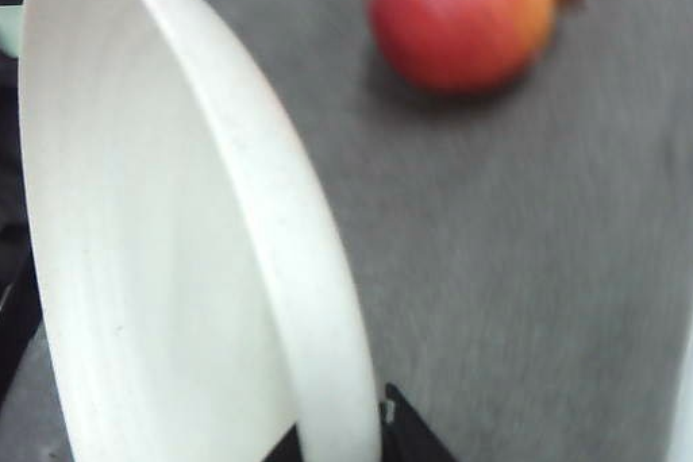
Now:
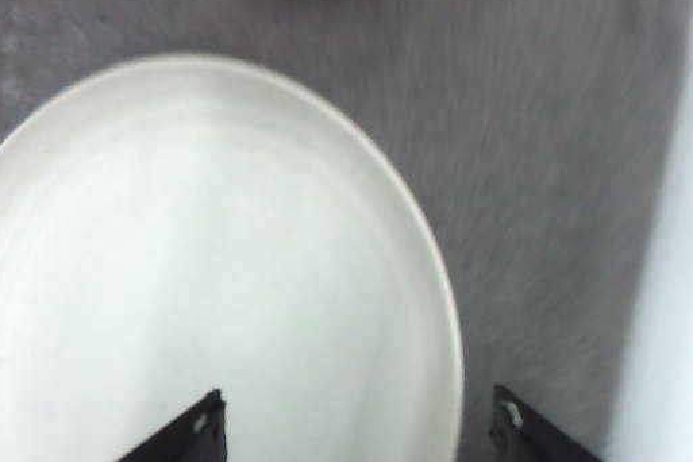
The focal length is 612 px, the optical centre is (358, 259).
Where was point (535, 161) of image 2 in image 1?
[586, 263]
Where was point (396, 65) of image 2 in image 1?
[479, 184]
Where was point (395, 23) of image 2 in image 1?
[481, 154]
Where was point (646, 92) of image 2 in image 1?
[678, 218]
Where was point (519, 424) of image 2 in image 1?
on the gripper
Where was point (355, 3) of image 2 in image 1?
[452, 138]
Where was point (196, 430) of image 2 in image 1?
on the gripper
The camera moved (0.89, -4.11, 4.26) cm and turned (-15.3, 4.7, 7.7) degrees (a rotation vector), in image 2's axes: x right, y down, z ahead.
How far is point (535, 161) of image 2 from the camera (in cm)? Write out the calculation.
Match in image 1: (586, 263)
Lens distortion: small
With the camera's turn undone = (586, 263) rotated by (15.3, -4.7, -7.7) degrees = (526, 70)
Parallax in y = 70 − 161 = -91 px
Pixels from centre = 70 − 259 = -189 px
Depth = (focal length × move down − pixels from centre × move ahead) / parallax = (612 × (-4.11) − (-189) × 4.26) / (-91) = (-2515.32 − (-805.14)) / (-91) = -1710.18 / (-91) = 18.8 cm
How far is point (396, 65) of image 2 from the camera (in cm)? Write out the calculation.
Match in image 1: (479, 184)
Lens distortion: small
With the camera's turn undone = (479, 184) rotated by (15.3, -4.7, -7.7) degrees = (411, -3)
Parallax in y = -3 − 65 = -68 px
Pixels from centre = -3 − 259 = -262 px
Depth = (focal length × move down − pixels from centre × move ahead) / parallax = (612 × (-4.11) − (-262) × 4.26) / (-68) = (-2515.32 − (-1116.12)) / (-68) = -1399.2 / (-68) = 20.6 cm
